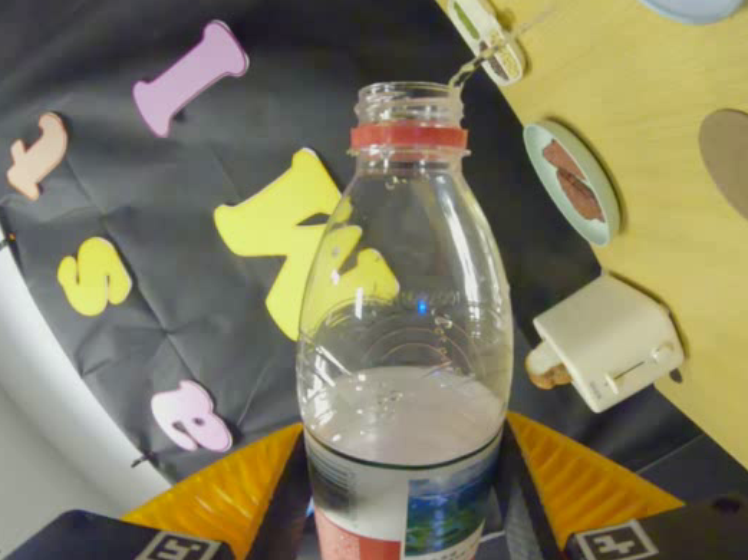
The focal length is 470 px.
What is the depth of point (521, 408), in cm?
89.7
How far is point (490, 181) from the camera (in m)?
0.822
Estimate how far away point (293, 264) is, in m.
0.956
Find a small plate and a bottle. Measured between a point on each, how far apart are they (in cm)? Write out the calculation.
Small plate: at (546, 134), depth ≈ 59.3 cm
Bottle: at (405, 306), depth ≈ 10.0 cm
Difference across the image ≈ 26.3 cm
Depth difference = 59.3 - 10.0 = 49.3 cm
Total distance = √(difference across the image² + depth difference²) = √(26.3² + 49.3²) = 55.9 cm
